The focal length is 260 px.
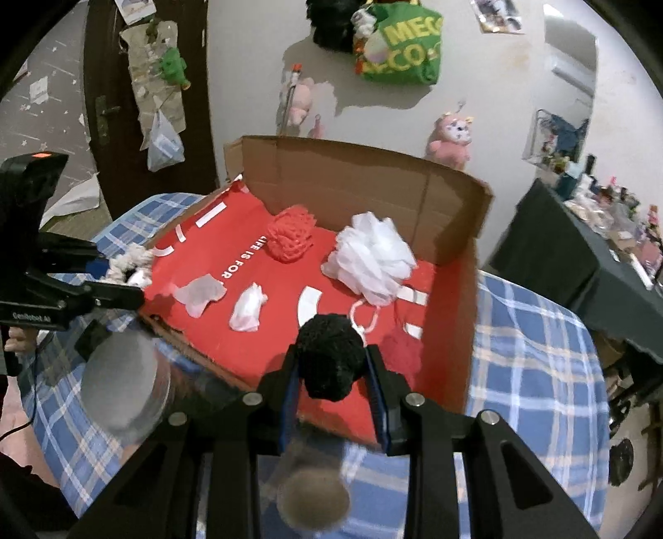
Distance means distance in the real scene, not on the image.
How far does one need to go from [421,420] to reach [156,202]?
63.7 cm

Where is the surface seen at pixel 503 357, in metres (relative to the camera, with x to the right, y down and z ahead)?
(0.195, 0.079, 0.234)

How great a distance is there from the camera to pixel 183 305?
0.259m

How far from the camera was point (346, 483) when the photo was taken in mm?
155

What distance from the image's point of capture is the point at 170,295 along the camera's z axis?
0.873ft

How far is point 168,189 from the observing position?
1172 millimetres

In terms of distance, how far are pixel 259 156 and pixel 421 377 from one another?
1.175 feet

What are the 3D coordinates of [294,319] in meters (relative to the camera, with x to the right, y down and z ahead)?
(-0.039, 0.033, 0.261)

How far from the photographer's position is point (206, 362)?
0.189m

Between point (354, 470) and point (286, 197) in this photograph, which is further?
point (286, 197)

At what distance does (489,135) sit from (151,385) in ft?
4.075

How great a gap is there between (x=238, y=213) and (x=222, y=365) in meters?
0.240

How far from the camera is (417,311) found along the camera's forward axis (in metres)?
0.281

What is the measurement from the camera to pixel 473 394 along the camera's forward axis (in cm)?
20.9

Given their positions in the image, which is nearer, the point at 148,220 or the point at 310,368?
the point at 310,368

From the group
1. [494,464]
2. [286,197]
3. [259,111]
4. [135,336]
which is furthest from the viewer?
[259,111]

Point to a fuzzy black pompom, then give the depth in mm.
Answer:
(331, 356), 98 mm

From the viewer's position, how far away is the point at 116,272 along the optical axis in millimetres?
142
